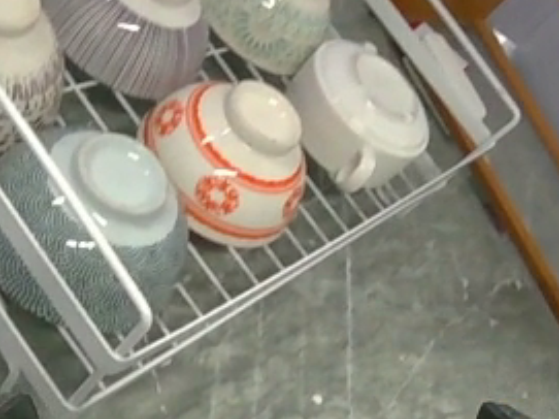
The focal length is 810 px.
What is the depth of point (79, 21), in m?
0.47
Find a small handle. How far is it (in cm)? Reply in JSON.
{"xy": [353, 174], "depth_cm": 55.7}
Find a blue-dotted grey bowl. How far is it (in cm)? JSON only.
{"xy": [116, 174], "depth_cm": 38.9}
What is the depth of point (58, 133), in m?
0.40
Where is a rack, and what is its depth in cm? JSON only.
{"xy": [34, 345], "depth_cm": 43.7}
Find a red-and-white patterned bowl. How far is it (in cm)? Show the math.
Location: (225, 139)
Opposite edges: (196, 83), (278, 233)
Size in pixels = √((278 - 196)² + (233 - 83)²) = 171 px
Physical size ≈ 10.2 cm
Depth = focal length · physical size / size in pixels = 810 · 10.2 / 171 = 48.3 cm
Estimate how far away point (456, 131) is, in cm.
78.3
